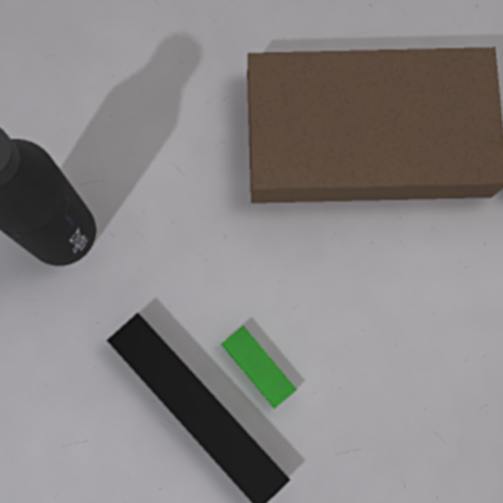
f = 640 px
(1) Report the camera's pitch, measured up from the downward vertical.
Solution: 14°
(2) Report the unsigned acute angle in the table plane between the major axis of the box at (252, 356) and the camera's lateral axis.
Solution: 50°
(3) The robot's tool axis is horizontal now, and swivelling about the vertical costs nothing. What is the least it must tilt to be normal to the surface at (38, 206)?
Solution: 23°
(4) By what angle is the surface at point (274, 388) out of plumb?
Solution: 90°
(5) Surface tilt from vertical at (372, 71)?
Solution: 90°
